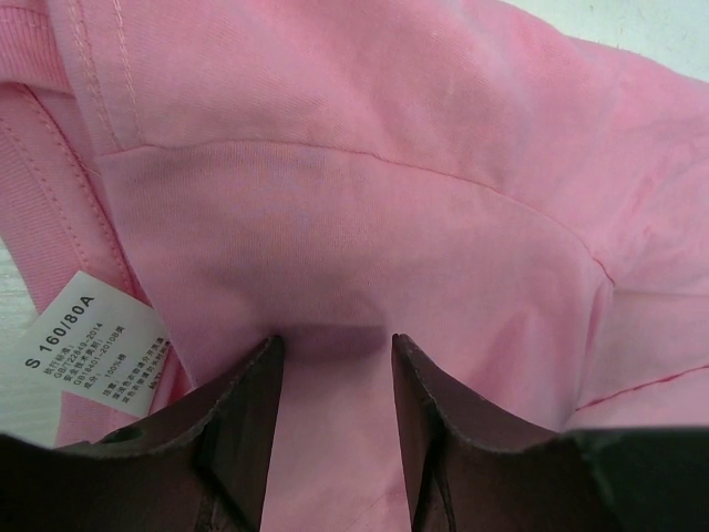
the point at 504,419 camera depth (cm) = 7.8
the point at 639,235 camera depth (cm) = 22.0
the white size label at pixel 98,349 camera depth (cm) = 11.7
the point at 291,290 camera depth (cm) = 13.6
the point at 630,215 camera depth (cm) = 21.1
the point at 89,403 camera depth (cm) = 12.3
